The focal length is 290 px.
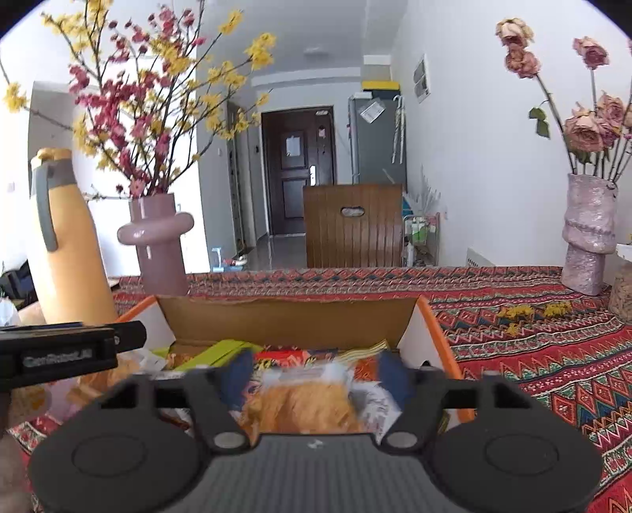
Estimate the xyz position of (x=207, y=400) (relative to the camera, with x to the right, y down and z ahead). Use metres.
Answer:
(-0.029, 0.031, 0.070)

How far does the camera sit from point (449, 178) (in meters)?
1.586

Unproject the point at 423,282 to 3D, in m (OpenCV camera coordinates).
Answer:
(0.201, -0.005, 0.532)

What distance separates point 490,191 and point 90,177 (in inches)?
145.23

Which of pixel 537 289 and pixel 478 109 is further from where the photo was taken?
pixel 478 109

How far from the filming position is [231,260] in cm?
328.0

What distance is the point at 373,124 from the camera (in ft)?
8.556

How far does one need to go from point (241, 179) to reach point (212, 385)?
391.6cm

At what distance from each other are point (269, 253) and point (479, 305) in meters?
3.486

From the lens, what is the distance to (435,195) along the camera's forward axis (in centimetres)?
191.3

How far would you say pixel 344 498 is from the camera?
0.131ft

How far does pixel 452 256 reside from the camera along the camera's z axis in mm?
1632

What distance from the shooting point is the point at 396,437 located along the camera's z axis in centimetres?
5.7

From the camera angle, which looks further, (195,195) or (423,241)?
(195,195)

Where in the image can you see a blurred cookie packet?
[304,401]

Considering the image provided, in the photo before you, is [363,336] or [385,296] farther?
[385,296]

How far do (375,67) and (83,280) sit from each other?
3905 mm

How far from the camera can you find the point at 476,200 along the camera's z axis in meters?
1.251
